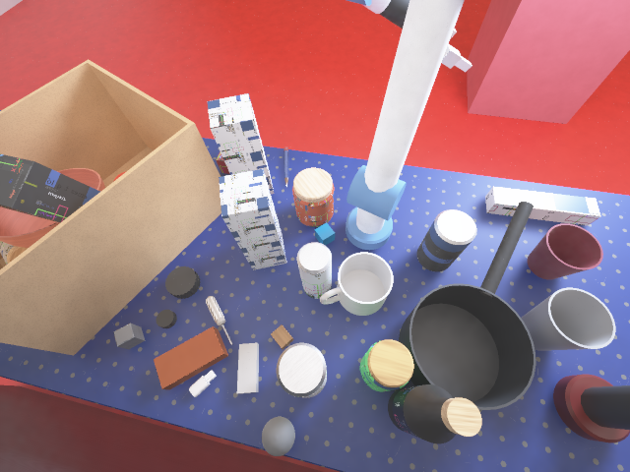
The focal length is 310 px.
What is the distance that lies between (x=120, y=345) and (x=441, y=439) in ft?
1.63

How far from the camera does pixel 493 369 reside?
49.7 centimetres

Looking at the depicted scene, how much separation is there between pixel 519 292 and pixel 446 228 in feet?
0.69

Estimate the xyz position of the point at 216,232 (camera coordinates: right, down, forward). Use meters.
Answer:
(-0.208, -0.007, 0.645)

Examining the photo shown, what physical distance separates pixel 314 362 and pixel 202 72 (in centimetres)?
211.9

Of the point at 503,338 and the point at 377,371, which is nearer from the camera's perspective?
the point at 377,371

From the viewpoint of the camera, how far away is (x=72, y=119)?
0.61 meters

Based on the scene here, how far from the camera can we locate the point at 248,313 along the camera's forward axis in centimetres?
56.1

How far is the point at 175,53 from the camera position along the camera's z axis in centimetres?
208.6

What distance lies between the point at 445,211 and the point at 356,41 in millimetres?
2008

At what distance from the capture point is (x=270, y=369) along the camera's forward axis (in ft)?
1.69

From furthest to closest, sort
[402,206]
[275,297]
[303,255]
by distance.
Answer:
[402,206]
[275,297]
[303,255]

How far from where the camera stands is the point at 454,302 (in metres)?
0.54

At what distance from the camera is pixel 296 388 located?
0.39 metres

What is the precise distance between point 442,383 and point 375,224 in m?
0.28

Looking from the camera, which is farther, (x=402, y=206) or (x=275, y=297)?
(x=402, y=206)

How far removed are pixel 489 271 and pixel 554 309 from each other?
13.3cm

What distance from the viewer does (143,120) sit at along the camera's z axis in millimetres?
625

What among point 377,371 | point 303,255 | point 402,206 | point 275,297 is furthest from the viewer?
point 402,206

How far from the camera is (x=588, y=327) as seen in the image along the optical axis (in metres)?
0.46

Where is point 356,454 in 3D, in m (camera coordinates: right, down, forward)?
(0.062, 0.324, 0.454)

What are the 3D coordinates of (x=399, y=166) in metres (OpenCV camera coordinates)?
(0.123, -0.101, 0.447)
